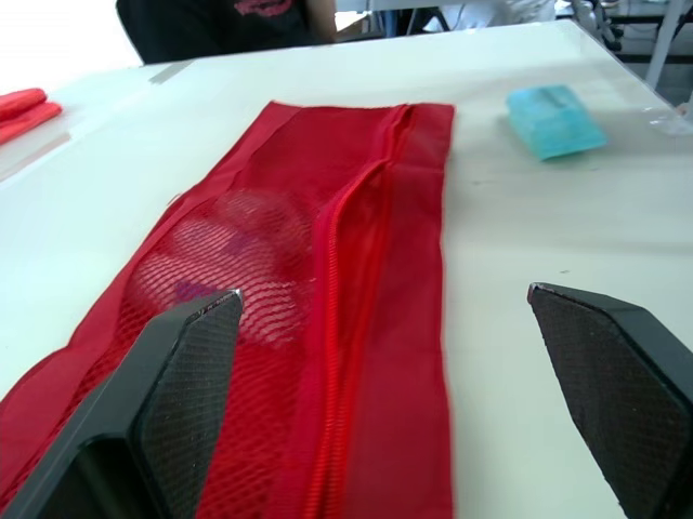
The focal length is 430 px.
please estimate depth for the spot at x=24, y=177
~0.388 metres
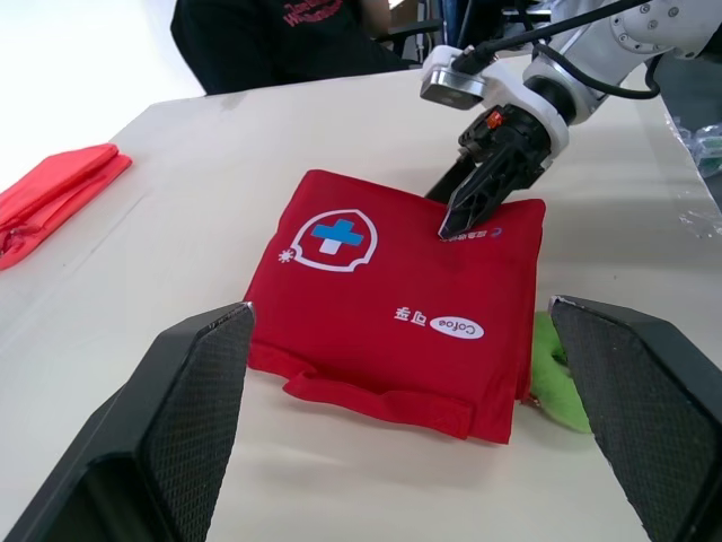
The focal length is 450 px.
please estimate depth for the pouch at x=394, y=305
~0.264 metres
